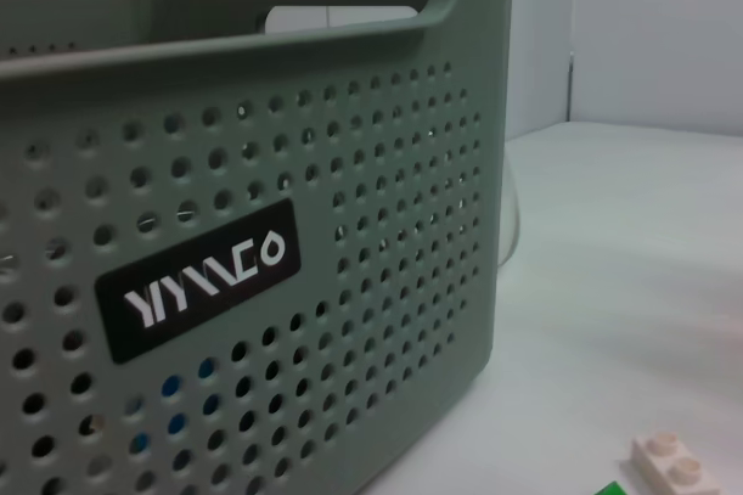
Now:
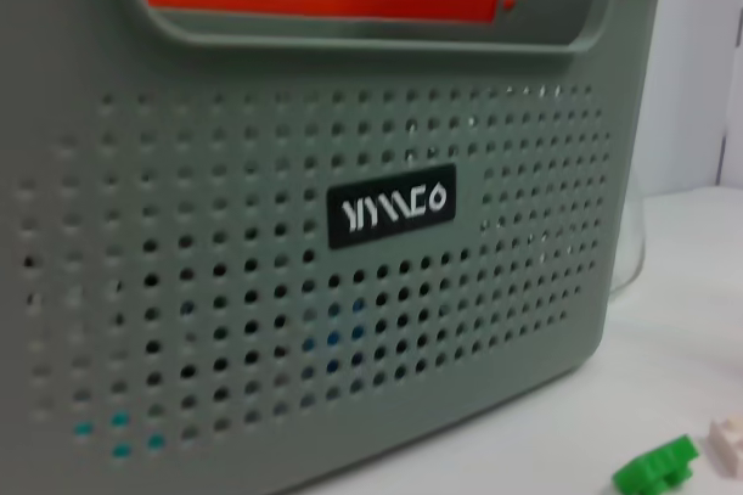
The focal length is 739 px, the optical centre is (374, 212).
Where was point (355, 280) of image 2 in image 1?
[166, 393]
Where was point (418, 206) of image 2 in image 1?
[247, 267]
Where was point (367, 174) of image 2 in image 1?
[160, 243]
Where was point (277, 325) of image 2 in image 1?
[48, 494]
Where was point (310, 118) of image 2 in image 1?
[45, 182]
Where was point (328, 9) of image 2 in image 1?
out of view
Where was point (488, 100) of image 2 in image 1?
[324, 104]
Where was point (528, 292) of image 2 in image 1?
[407, 328]
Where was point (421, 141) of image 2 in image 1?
[236, 178]
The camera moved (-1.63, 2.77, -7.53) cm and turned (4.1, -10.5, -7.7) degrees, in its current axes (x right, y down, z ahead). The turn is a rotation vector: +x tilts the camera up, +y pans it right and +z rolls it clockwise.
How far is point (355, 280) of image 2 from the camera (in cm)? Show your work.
Match in image 1: (166, 393)
Lens distortion: small
Without the rotation = (166, 393) rotated by (-4.1, 10.5, 7.7) degrees = (278, 422)
Parallax in y = 422 - 280 = 142 px
Pixels from centre = 422 - 212 = 210 px
Depth = (focal length * move down - pixels from centre * move ahead) / parallax = (739 * 2.77 - 210 * (-7.53)) / 142 = (2047.03 - (-1581.3)) / 142 = 3628.33 / 142 = 25.6 cm
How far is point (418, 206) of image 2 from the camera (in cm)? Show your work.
Match in image 1: (247, 267)
Lens distortion: small
Without the rotation = (247, 267) rotated by (-4.1, 10.5, 7.7) degrees = (373, 311)
Parallax in y = 311 - 206 = 105 px
Pixels from centre = 311 - 212 = 99 px
Depth = (focal length * move down - pixels from centre * move ahead) / parallax = (739 * 2.77 - 99 * (-7.53)) / 105 = (2047.03 - (-745.47)) / 105 = 2792.5 / 105 = 26.6 cm
